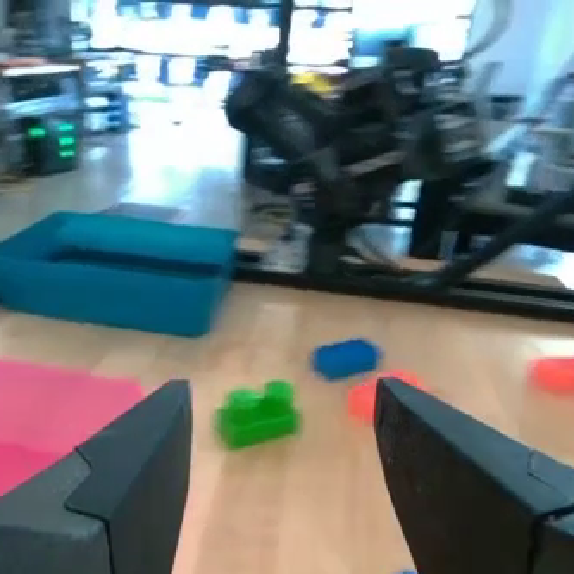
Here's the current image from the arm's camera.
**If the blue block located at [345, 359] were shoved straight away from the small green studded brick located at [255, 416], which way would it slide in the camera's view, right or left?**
right

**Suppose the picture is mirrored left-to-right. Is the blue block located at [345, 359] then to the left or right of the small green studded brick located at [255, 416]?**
left

